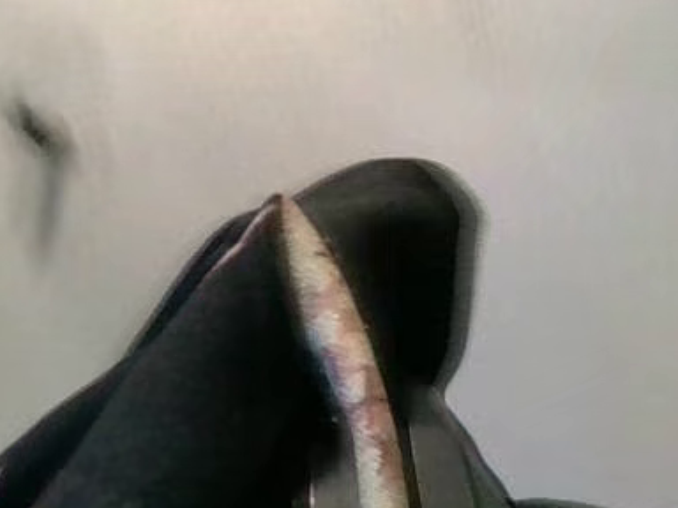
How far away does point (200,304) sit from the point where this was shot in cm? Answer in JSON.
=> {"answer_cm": 8.5}
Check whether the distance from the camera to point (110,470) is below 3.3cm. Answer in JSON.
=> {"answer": false}
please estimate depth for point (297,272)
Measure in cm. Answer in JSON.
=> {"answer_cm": 8.5}
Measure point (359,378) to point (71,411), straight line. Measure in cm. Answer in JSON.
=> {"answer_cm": 3.7}
